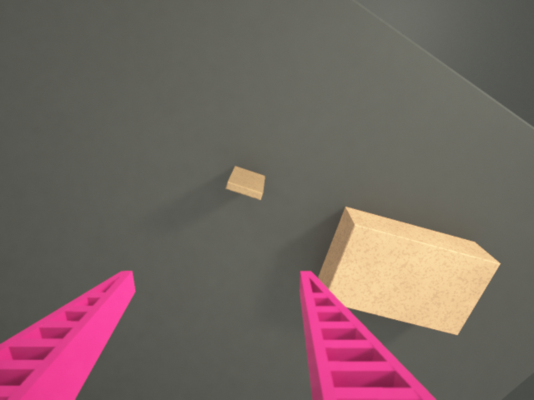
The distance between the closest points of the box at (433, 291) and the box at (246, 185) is 87 mm.
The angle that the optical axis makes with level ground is 70°.
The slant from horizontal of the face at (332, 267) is 89°.
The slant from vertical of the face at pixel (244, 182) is 1°.
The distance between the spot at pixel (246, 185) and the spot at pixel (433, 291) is 204 mm.
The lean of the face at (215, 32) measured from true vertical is 90°.
